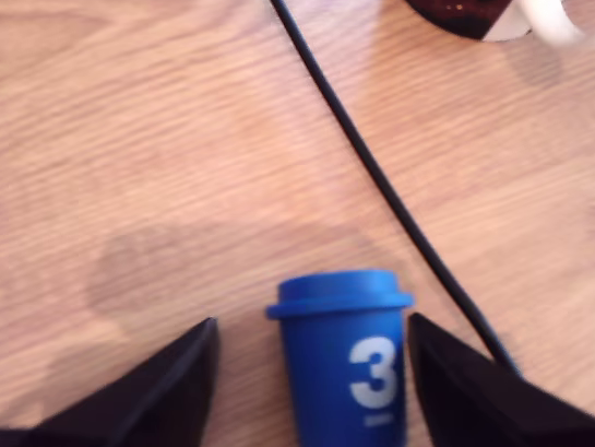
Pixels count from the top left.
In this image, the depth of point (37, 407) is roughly 5in.
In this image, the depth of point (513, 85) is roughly 7in.
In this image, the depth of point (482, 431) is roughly 4in.
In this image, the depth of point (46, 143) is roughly 6in.
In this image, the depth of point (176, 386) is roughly 4in.
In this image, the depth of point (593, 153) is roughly 7in.
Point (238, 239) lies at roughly 6in from the camera.
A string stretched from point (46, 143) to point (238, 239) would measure 3in.
